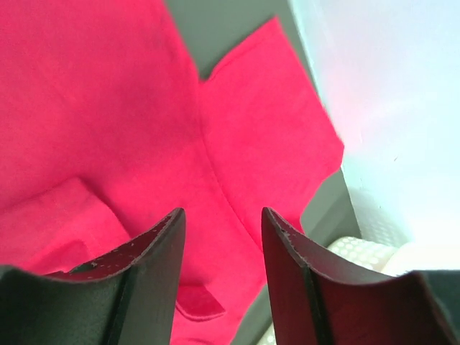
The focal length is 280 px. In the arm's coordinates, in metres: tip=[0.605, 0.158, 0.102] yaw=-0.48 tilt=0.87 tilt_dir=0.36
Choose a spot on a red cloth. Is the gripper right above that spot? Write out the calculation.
Red cloth: at (106, 103)
Going straight down, the gripper lands at: (160, 181)
Offset right in the image ≈ -0.034 m
Offset up in the image ≈ 0.054 m
Image right, in the arm's axes = (cos(yaw), sin(yaw)) = (cos(-0.48), sin(-0.48)) = (0.887, -0.462)
Image up, in the arm's axes = (-sin(yaw), cos(yaw)) = (0.462, 0.887)
Move = offset right × image right + offset up × image up = -0.034 × (0.887, -0.462) + 0.054 × (0.462, 0.887) = (-0.005, 0.064) m
Goal = tip + move = (0.605, 0.158) + (-0.005, 0.064) = (0.600, 0.222) m
Length of the move = √((-0.005)² + 0.064²) = 0.064 m
Lined up (within 0.02 m)? 0.064 ≥ 0.02, so no
